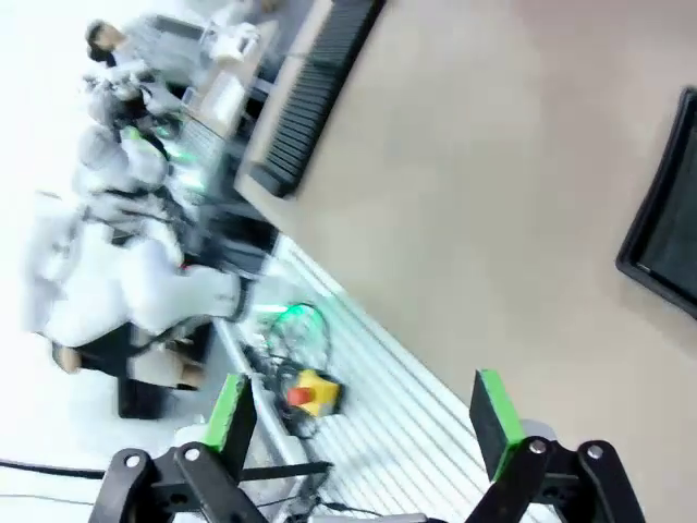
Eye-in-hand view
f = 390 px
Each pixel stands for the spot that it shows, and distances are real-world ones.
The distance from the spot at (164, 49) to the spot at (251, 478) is 279.6 cm.
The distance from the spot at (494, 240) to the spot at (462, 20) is 34.9 cm.
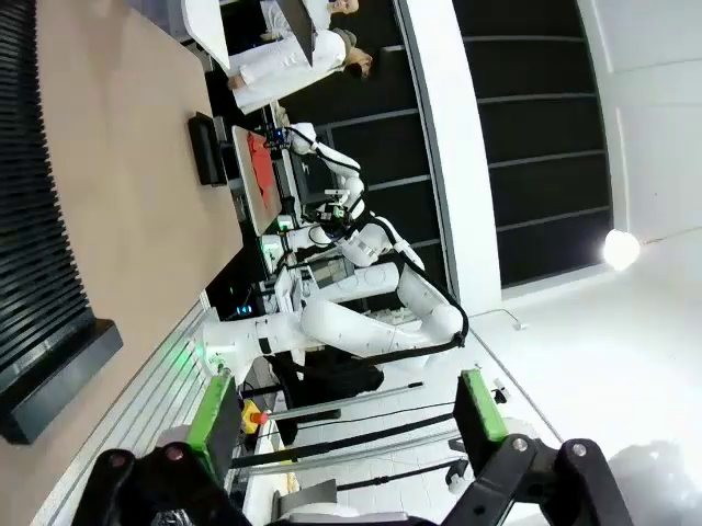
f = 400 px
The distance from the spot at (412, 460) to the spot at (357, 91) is 397.8 cm.
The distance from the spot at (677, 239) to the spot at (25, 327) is 573.0 cm.
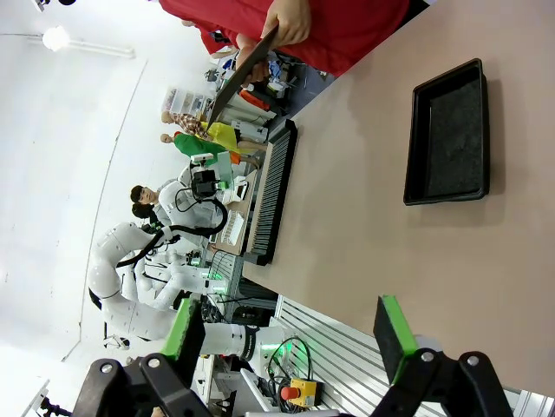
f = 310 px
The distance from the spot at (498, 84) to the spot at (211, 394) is 262.3 cm.
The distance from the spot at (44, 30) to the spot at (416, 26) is 648.5 cm.
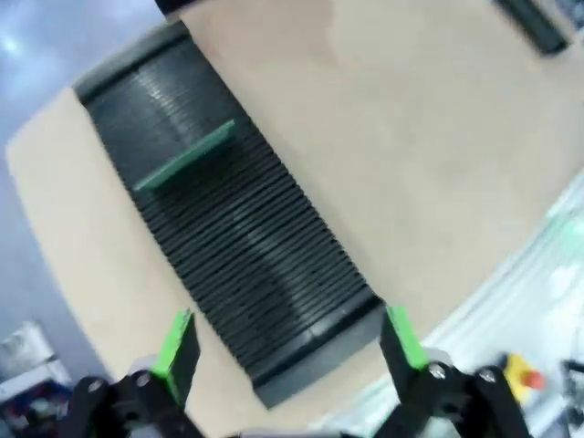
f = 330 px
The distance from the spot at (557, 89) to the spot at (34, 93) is 216.7 cm.
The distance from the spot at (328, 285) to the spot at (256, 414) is 19.3 cm.
